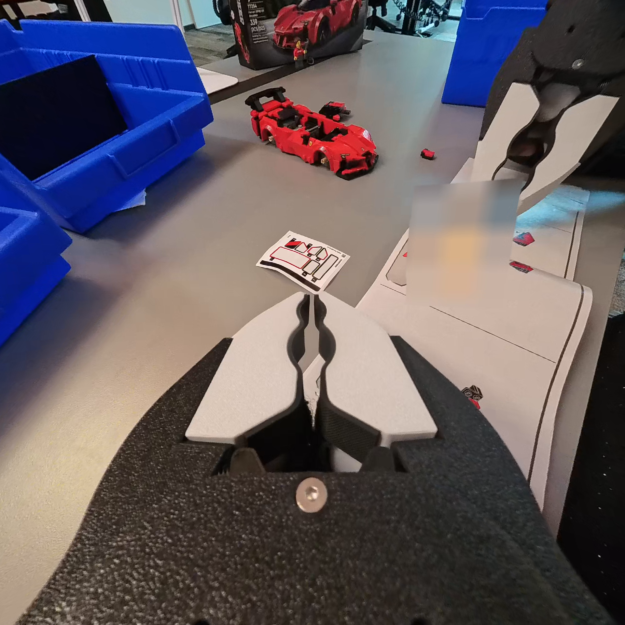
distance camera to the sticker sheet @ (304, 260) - 22.5 centimeters.
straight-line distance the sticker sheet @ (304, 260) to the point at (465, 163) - 24.8 centimeters.
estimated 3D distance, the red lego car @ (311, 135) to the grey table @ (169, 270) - 24.4 centimeters.
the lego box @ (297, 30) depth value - 51.8 centimeters.
